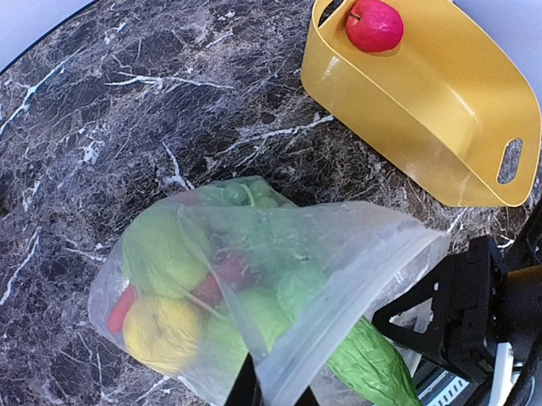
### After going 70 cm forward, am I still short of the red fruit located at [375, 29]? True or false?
False.

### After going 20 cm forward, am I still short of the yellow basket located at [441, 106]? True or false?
True.

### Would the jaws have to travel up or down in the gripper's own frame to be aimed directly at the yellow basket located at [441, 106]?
Move up.

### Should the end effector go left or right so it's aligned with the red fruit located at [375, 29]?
Confirmed: right.

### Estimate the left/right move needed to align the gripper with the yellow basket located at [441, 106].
From here, 25.7 cm right.

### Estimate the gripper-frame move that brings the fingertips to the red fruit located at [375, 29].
Move the gripper 13.6 cm right, 16.6 cm up and 30.3 cm forward.

